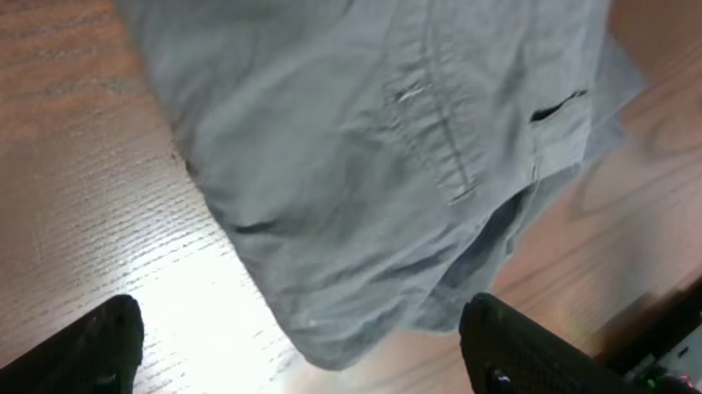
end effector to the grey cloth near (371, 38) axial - 190 mm
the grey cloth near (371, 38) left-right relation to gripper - right
